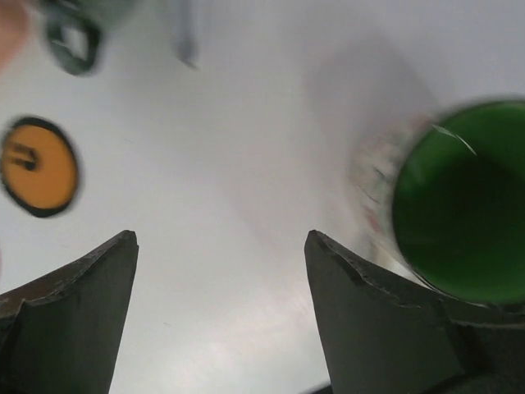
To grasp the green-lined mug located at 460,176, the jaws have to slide right.
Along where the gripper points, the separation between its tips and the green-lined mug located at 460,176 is 3.8 inches.
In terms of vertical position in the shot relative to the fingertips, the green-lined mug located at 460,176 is further up.
